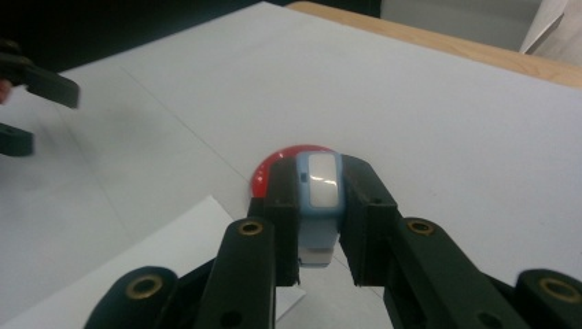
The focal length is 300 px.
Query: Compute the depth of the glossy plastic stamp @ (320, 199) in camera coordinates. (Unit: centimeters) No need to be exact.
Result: about 9 cm
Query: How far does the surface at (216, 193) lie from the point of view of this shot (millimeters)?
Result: about 235 mm
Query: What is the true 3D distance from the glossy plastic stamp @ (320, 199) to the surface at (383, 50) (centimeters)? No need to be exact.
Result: about 35 cm
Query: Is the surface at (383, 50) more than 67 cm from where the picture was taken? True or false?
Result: false
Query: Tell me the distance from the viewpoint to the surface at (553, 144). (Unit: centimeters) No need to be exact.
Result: about 24 cm
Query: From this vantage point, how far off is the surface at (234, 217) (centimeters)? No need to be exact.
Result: about 22 cm
